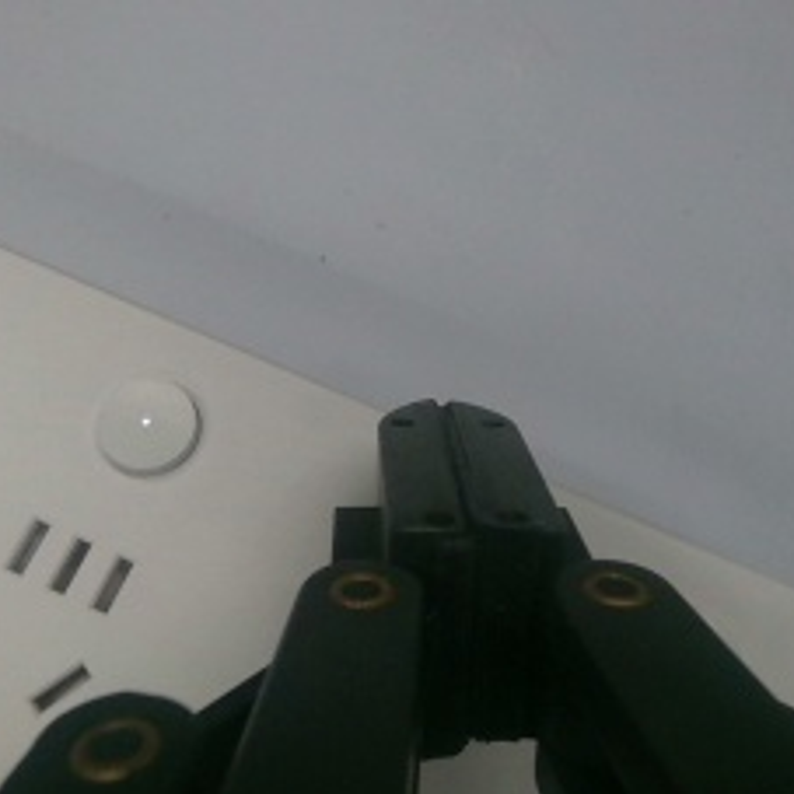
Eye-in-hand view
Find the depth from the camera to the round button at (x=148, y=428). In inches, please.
Estimated at 4.2 in.
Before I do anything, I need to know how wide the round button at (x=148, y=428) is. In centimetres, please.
I'd put it at 1.4 cm.
